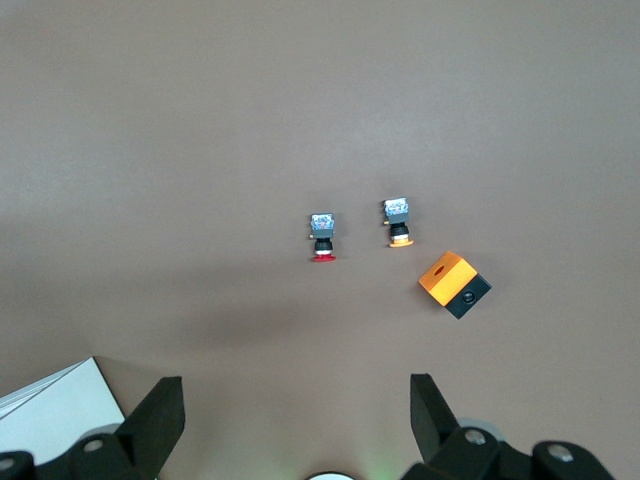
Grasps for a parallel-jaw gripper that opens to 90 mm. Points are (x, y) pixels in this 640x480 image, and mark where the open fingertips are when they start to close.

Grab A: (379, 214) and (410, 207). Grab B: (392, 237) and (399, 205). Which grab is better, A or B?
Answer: A

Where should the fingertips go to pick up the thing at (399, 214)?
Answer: [[379, 223], [412, 218]]

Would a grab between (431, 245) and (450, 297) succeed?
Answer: No

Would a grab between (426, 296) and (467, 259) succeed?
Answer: Yes

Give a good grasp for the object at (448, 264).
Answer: [[431, 301], [471, 263]]

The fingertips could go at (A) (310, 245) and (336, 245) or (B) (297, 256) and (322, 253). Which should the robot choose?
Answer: A

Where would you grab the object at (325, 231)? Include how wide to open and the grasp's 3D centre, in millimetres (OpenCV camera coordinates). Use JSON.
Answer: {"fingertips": [[307, 236], [340, 235]], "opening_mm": 53, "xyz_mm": [2, -9, 634]}

